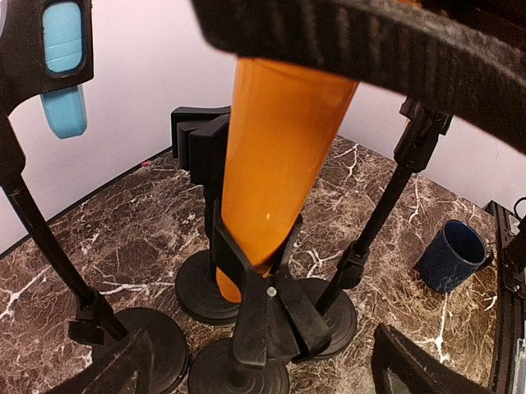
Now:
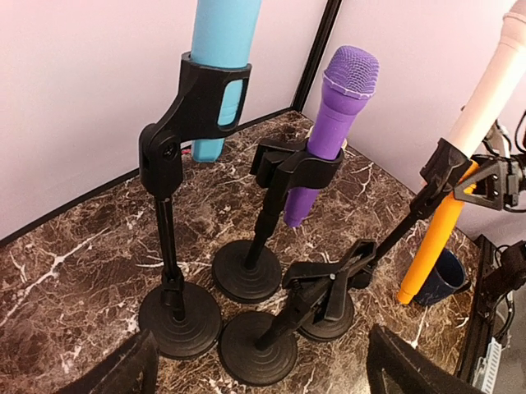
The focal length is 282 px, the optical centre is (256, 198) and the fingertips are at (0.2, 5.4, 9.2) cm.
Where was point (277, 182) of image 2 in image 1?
[197, 156]
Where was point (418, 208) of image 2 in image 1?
[407, 155]
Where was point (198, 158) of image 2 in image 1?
[54, 126]
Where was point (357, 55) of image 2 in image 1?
out of view
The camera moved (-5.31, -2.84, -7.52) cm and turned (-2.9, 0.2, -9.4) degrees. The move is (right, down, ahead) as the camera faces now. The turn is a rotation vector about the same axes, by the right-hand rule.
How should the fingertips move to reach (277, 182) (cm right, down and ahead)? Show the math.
In image 1: (197, 156)
Lens distortion: small
Corrected for the turn = (197, 156) rotated by (2.9, -0.2, 9.4) degrees = (204, 132)
Parallax in x = 204 − 277 = -73 px
Pixels from centre = 204 − 256 = -52 px
Depth = (focal length × move right − pixels from centre × move ahead) / parallax = (282 × (-5.31) − (-52) × (-7.52)) / (-73) = (-1497.42 − 391.04) / (-73) = -1888.46 / (-73) = 25.9 cm
Right of the camera = (x − centre x) × depth / focal length = (277 − 256) × 25.9 / 282 = 1.9 cm
Down from the camera = (y − centre y) × depth / focal length = (182 − 198) × 25.9 / 282 = -1.5 cm
Offset = (right, down, depth) − fingertips = (1.9, -1.5, 25.9) − (0.2, 5.4, 9.2) = (1.7, -6.9, 16.7) cm
If I closed now, would that point be between the fingertips? no
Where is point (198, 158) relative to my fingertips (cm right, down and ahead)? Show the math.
In image 1: (54, 126)
Lens distortion: too large to triangulate
Depth ≈ 18.1 cm
Right of the camera = (x − centre x) × depth / focal length = (198 − 256) × 18.1 / 282 = -3.7 cm
Down from the camera = (y − centre y) × depth / focal length = (158 − 198) × 18.1 / 282 = -2.6 cm
Offset = (right, down, depth) − fingertips = (-3.7, -2.6, 18.1) − (0.2, 5.4, 9.2) = (-3.9, -8.0, 8.9) cm
If I closed now, would that point be between the fingertips? no
